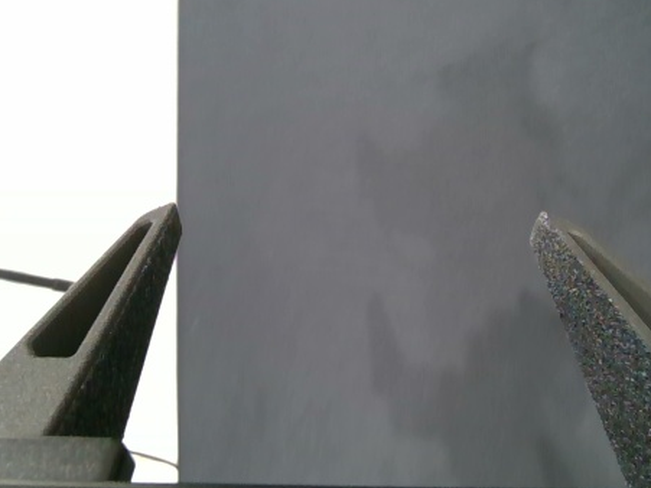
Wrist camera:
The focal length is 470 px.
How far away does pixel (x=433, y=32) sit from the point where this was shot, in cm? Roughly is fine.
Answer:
33
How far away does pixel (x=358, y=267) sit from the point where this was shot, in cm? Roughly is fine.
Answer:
33
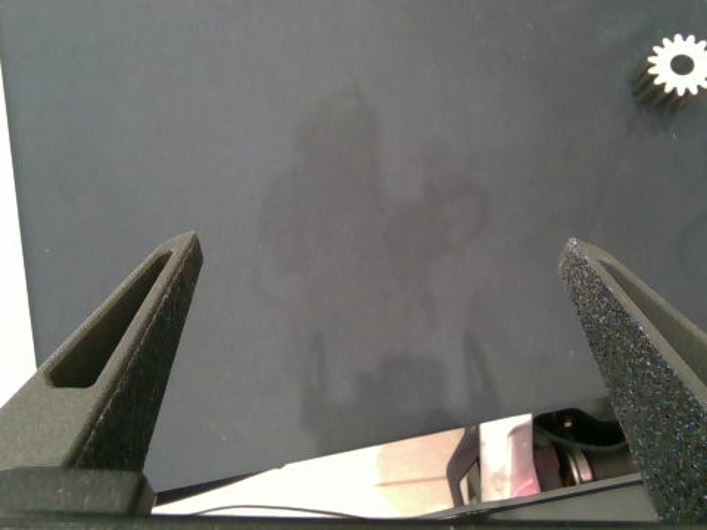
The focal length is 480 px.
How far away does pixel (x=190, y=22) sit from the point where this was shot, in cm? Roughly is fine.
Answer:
38
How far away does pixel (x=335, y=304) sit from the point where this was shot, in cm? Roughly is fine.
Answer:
34
